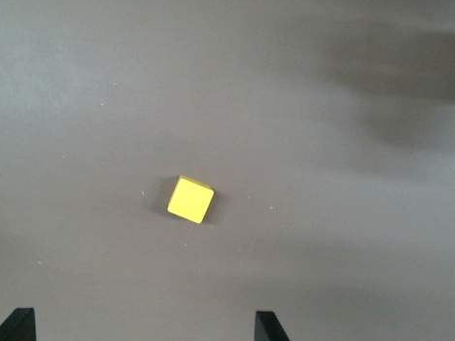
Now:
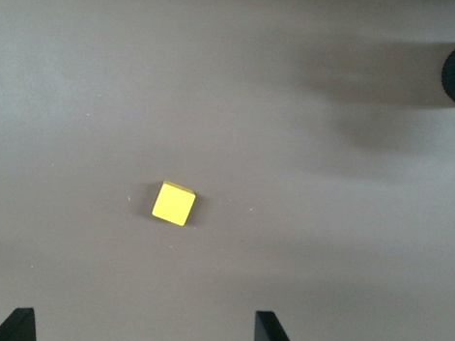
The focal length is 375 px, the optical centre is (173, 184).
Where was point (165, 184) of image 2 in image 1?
[182, 179]
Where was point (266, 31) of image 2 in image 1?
[292, 18]
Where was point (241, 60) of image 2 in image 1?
[264, 49]
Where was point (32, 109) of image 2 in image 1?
[43, 97]
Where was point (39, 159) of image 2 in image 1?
[49, 150]
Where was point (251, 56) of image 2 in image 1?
[276, 45]
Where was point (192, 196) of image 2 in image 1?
[210, 192]
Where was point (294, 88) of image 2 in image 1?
[320, 79]
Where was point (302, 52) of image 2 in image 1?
[330, 42]
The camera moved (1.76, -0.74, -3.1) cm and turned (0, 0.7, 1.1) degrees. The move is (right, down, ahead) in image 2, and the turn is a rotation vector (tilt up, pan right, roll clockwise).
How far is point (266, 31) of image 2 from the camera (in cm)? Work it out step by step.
Same point in image 1: (292, 18)
Lens distortion: small
Without the rotation = (292, 18) rotated by (0, -0.7, -1.1) degrees = (284, 16)
Parallax in x = 284 − 266 = 18 px
Pixels from centre = 284 − 173 = 111 px
Depth = (focal length × move right − pixels from centre × move ahead) / parallax = (375 × 1.76 − 111 × (-3.1)) / 18 = (660 − (-344.1)) / 18 = 1004.1 / 18 = 55.8 cm
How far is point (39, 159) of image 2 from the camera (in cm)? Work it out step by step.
Same point in image 1: (49, 150)
Lens distortion: small
Without the rotation = (49, 150) rotated by (0, -0.7, -1.1) degrees = (43, 152)
Parallax in y = 152 − 159 = -7 px, too small to triangulate
Depth ≈ 58.4 cm
